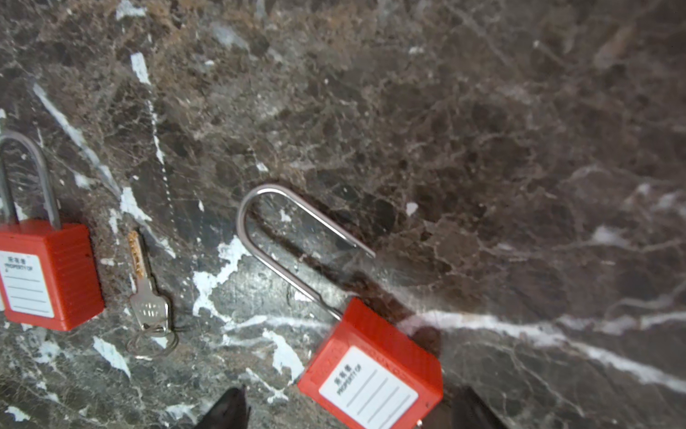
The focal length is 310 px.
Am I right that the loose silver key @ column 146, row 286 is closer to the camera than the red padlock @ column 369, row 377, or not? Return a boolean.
false
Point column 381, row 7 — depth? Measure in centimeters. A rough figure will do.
11
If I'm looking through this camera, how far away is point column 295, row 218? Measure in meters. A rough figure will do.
0.13
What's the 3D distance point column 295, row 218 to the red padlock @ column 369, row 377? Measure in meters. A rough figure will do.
0.07
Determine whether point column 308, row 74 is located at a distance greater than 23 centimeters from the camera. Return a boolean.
false
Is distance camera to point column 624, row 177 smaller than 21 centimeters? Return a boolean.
true
